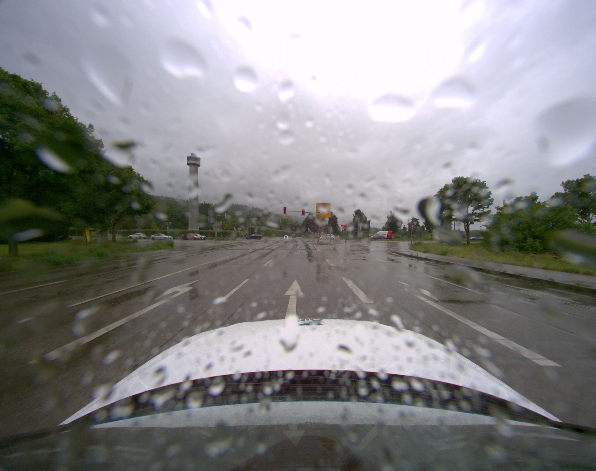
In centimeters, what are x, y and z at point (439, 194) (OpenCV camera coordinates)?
(1957, -557, 3184)

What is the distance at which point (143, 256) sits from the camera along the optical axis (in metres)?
16.4

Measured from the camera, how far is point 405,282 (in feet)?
24.0

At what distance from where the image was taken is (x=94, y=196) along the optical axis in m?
19.9

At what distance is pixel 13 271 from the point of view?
9.00m

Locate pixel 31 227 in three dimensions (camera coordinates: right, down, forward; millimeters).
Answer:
(-44759, -1102, 36870)

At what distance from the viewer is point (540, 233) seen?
20.4 meters

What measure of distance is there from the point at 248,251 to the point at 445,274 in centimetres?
1407

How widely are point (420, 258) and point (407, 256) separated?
5.97 ft

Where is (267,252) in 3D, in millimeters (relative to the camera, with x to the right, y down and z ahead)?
(-2879, 1475, 18260)

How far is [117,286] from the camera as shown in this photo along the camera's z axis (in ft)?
22.0

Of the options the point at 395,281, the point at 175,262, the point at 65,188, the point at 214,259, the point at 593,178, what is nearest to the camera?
the point at 395,281

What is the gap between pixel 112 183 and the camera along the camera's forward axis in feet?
71.0

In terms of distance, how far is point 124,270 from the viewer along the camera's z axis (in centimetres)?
967

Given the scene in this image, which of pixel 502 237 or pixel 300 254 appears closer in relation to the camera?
pixel 300 254

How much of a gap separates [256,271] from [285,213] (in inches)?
1245

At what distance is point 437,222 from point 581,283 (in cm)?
6541

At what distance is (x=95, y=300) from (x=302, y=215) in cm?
3565

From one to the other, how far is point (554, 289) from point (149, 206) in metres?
38.0

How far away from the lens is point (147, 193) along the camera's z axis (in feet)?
102

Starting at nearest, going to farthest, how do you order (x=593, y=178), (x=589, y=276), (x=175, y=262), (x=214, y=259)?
(x=589, y=276) → (x=175, y=262) → (x=214, y=259) → (x=593, y=178)

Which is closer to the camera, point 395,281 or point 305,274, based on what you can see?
point 395,281

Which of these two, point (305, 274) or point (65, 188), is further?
point (65, 188)
